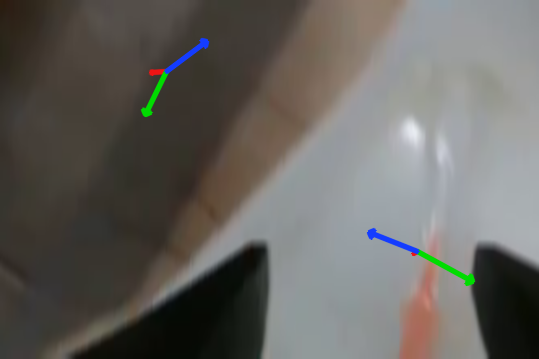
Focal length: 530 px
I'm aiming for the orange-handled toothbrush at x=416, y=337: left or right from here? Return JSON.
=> {"estimate": "right"}
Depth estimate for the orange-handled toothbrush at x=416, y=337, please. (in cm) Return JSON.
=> {"estimate_cm": 19.1}
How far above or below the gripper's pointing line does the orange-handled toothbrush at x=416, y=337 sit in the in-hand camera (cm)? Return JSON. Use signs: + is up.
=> {"up_cm": -6.6}
